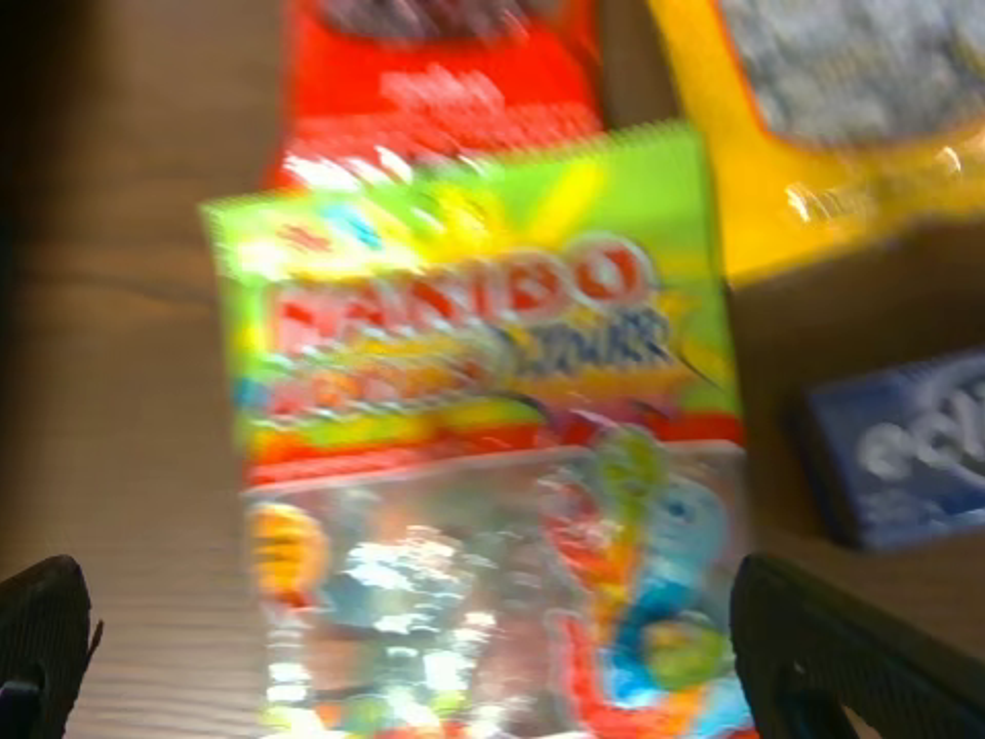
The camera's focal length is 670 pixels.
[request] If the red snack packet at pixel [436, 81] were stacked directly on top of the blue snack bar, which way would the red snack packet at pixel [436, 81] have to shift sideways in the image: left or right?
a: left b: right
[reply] b
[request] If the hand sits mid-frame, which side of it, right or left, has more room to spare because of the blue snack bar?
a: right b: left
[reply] b
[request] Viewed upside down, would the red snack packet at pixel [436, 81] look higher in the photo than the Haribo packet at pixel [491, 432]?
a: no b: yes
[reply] a
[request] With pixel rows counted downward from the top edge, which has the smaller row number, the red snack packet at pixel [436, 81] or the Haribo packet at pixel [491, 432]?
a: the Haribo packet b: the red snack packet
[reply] b
